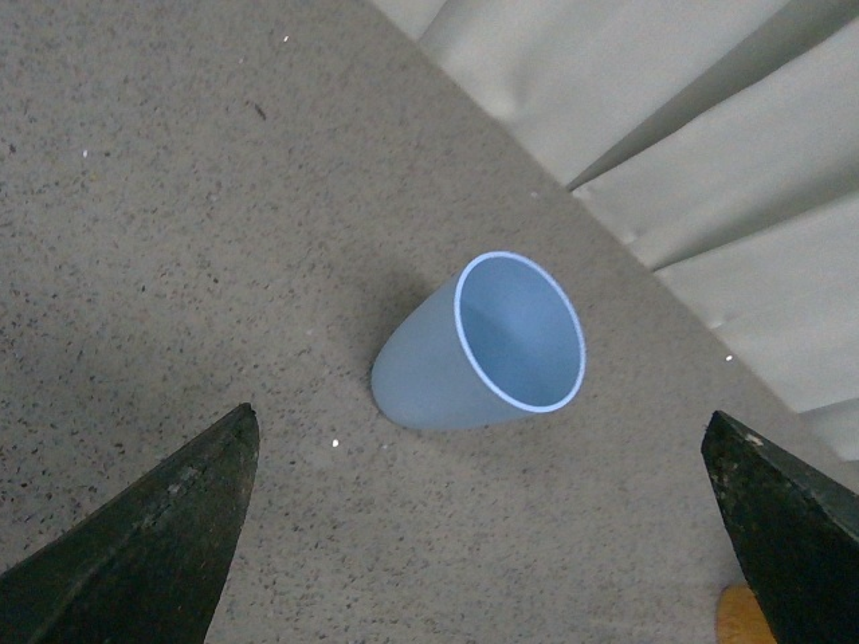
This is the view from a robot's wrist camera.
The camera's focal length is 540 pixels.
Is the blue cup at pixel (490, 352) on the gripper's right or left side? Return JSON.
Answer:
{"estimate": "right"}
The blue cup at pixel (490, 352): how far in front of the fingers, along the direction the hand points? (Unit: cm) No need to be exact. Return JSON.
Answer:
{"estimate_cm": 18}
